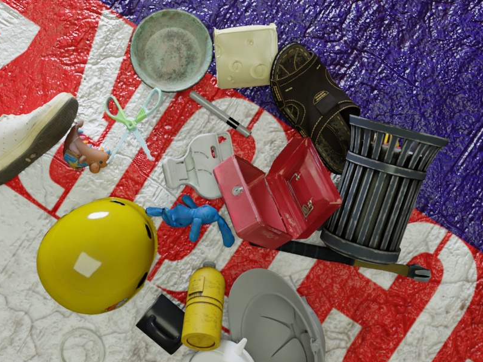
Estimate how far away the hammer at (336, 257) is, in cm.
102.2
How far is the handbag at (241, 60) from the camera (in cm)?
102.9
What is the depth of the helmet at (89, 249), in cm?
101.4
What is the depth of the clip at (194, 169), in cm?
104.9
